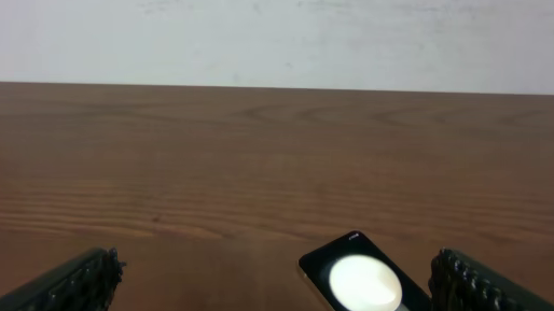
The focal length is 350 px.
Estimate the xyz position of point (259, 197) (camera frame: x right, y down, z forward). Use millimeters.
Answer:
(-19, 44, 370)

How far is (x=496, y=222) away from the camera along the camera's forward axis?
349mm

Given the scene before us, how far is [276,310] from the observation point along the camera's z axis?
264mm

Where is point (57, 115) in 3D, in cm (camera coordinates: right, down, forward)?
(-32.5, -5.9, 51.2)

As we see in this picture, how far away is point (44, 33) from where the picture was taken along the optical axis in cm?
56.6

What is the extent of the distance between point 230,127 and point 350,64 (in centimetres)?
24.6

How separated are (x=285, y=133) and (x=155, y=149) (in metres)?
0.171

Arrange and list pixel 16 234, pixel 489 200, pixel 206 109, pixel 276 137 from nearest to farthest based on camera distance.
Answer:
pixel 16 234 < pixel 489 200 < pixel 276 137 < pixel 206 109

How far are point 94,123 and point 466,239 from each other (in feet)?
1.591

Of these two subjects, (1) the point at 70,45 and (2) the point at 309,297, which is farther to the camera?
(1) the point at 70,45

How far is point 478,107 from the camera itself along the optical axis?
0.574 m

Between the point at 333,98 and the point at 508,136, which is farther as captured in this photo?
the point at 333,98

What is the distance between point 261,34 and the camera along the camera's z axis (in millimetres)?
568

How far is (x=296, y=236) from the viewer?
326 mm

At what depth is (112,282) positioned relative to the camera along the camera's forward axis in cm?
10.1

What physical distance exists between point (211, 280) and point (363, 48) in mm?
452

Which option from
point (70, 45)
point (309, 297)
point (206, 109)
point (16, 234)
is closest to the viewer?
point (309, 297)

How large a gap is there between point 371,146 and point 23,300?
0.433 meters

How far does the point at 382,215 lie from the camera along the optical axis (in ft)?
1.153

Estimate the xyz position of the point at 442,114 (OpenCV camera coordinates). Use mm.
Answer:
(258, -64, 544)

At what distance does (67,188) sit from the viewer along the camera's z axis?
373 millimetres

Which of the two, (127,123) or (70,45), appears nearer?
(127,123)

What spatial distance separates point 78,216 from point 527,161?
0.521 meters
